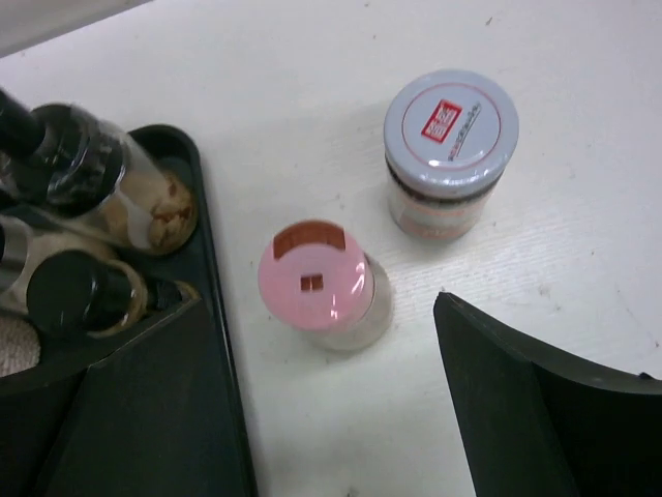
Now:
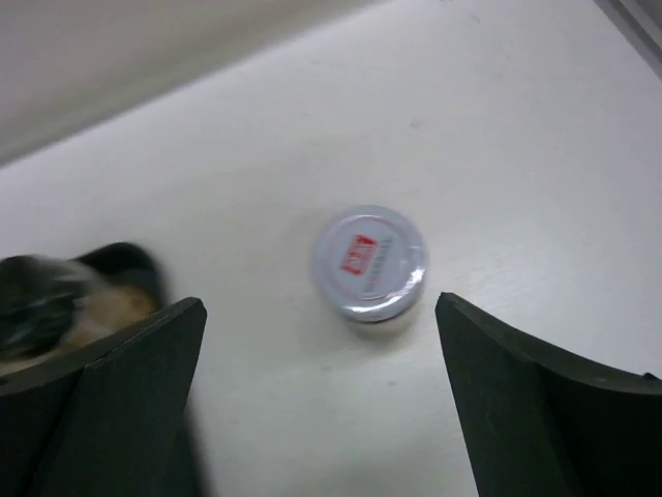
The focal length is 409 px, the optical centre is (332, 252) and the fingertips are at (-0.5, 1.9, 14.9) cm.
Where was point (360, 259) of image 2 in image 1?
[441, 125]
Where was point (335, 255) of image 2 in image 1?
[414, 116]
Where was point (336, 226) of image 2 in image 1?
[422, 86]
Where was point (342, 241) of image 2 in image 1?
[426, 104]
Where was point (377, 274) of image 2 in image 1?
[457, 143]
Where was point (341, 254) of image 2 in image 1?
[422, 117]
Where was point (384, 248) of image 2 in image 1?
[470, 115]
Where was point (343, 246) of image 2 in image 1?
[426, 111]
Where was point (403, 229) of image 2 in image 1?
[498, 101]
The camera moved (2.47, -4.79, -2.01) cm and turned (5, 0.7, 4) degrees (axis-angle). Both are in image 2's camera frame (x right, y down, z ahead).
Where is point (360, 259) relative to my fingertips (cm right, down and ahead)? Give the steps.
Same point in image 1: (441, 125)
Lens distortion: small
With the camera's turn undone = (441, 125) rotated by (-5, -0.7, -4) degrees = (426, 157)
Shift in y = 157 - 259 = -102 px
Pixels from centre = 157 - 252 = -95 px
Depth = (focal length · move down - pixels from centre · move ahead) / shift = (409 · (-4.79) - (-95) · (-2.01)) / (-102) = (-1959.11 - 190.95) / (-102) = -2150.06 / (-102) = 21.1 cm
Right of the camera = (x - centre x) · depth / focal length = (360 - 332) · 21.1 / 409 = 1.4 cm
Down from the camera = (y - centre y) · depth / focal length = (259 - 252) · 21.1 / 409 = 0.4 cm
Offset = (right, down, depth) - fingertips = (1.4, 0.4, 21.1) - (-0.5, 1.9, 14.9) = (1.9, -1.5, 6.2) cm
Is that point where the fingertips would close? no
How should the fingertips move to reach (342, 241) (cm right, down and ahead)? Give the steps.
Same point in image 1: (426, 104)
Lens distortion: small
With the camera's turn undone = (426, 104) rotated by (-5, -0.7, -4) degrees = (409, 138)
Shift in y = 138 - 241 = -103 px
Pixels from centre = 138 - 252 = -114 px
Depth = (focal length · move down - pixels from centre · move ahead) / shift = (409 · (-4.79) - (-114) · (-2.01)) / (-103) = (-1959.11 - 229.14) / (-103) = -2188.25 / (-103) = 21.2 cm
Right of the camera = (x - centre x) · depth / focal length = (342 - 332) · 21.2 / 409 = 0.5 cm
Down from the camera = (y - centre y) · depth / focal length = (241 - 252) · 21.2 / 409 = -0.6 cm
Offset = (right, down, depth) - fingertips = (0.5, -0.6, 21.2) - (-0.5, 1.9, 14.9) = (1.0, -2.5, 6.3) cm
Is that point where the fingertips would close? no
